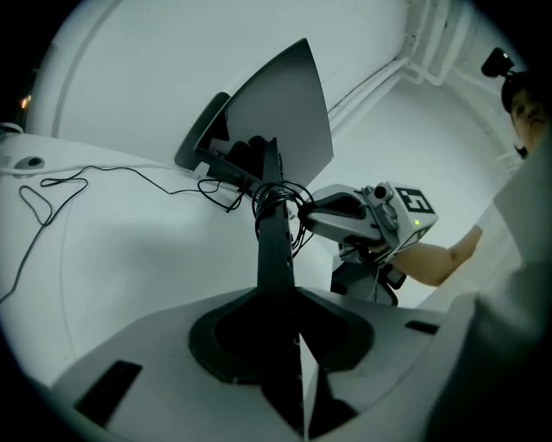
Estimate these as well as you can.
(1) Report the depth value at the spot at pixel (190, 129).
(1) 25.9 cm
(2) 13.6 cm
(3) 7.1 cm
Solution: 1
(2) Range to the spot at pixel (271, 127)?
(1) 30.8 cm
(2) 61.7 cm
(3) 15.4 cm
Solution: 1
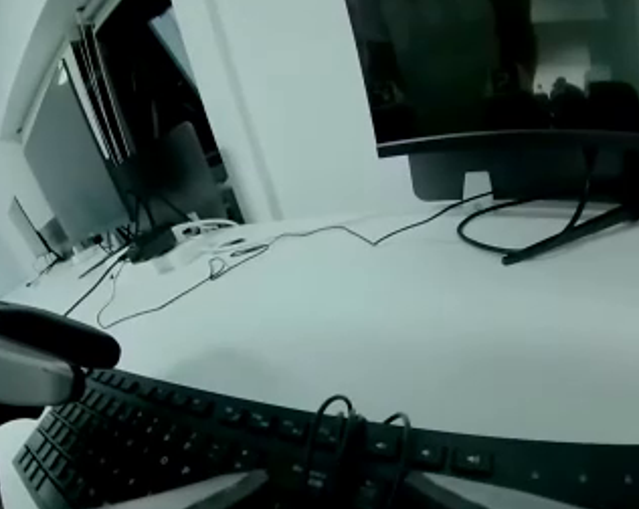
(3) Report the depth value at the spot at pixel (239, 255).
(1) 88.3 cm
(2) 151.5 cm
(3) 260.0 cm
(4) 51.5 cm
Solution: 4
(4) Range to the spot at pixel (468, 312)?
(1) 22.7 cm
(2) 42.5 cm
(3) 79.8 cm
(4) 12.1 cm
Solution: 1
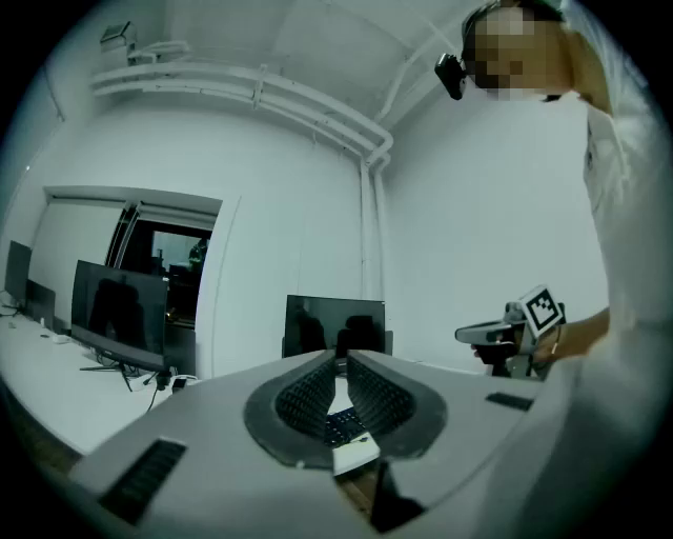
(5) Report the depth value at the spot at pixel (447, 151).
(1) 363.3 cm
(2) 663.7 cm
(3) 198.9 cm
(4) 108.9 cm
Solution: 4
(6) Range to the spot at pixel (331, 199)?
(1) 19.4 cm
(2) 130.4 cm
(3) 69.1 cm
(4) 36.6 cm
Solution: 2
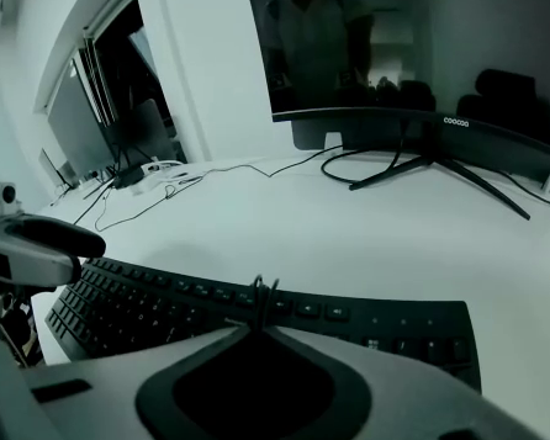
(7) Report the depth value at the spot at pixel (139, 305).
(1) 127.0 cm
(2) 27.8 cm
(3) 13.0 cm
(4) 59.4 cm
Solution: 3
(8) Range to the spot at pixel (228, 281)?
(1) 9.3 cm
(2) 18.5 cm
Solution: 2
